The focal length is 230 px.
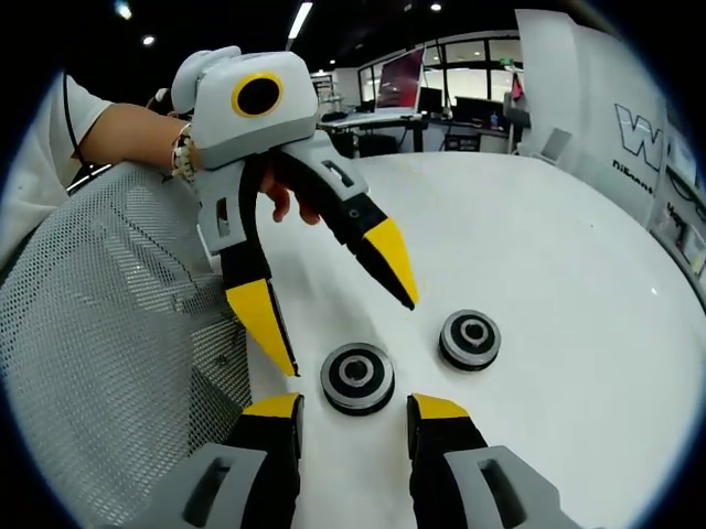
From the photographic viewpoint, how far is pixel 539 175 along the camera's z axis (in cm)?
48.8

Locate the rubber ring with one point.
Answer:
[359,407]

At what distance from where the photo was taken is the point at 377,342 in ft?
0.52

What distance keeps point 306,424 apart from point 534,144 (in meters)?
2.61

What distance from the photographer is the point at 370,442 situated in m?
0.11

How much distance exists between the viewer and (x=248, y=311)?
0.321 ft

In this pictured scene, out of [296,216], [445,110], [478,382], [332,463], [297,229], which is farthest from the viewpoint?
[445,110]

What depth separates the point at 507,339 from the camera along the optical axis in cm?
14.6

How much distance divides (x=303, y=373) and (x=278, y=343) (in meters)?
0.06

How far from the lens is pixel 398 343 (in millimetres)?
157

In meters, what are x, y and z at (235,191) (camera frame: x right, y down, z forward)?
(-0.066, -0.050, 0.110)

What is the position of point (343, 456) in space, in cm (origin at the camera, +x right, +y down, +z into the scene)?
(-0.7, 9.8, 10.3)

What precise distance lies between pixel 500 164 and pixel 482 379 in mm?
666

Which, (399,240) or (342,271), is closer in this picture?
(399,240)

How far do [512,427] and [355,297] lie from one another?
15.6cm

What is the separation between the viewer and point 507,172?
1.549 ft

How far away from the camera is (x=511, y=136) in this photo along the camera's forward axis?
1608 mm

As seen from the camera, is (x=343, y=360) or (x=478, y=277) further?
(x=478, y=277)
